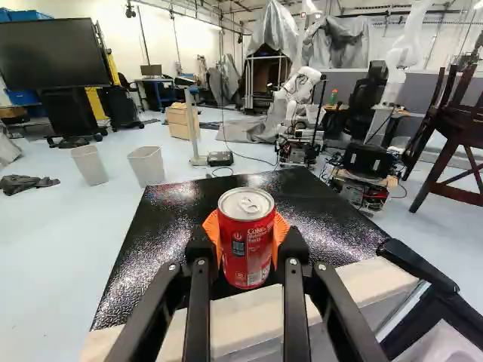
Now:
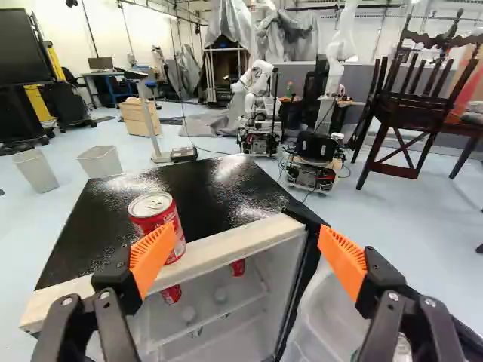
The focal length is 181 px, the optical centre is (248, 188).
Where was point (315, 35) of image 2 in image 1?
[365, 41]
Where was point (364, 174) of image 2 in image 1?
[421, 196]
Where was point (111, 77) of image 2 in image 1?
[159, 83]
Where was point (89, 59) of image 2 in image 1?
[141, 66]
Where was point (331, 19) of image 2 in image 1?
[380, 26]
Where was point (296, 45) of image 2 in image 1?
[344, 52]
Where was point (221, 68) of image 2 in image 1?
[260, 76]
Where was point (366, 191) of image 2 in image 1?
[422, 215]
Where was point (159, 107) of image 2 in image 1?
[199, 112]
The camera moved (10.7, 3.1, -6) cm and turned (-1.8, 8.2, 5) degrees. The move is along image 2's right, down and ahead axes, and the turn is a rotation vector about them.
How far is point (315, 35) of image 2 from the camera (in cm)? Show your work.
Same point in image 1: (365, 41)
Lens distortion: small
Corrected for the turn = (365, 41) rotated by (1.8, -8.2, -5) degrees = (321, 34)
Parallax in x = 321 - 315 = 6 px, too small to triangulate
Depth ≈ 342.4 cm
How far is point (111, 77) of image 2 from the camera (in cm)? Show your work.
Same point in image 1: (159, 83)
Lens distortion: small
Corrected for the turn = (159, 83) rotated by (1.8, -8.2, -5) degrees = (111, 75)
Parallax in y = 75 - 77 = -2 px, too small to triangulate
Depth ≈ 513.0 cm
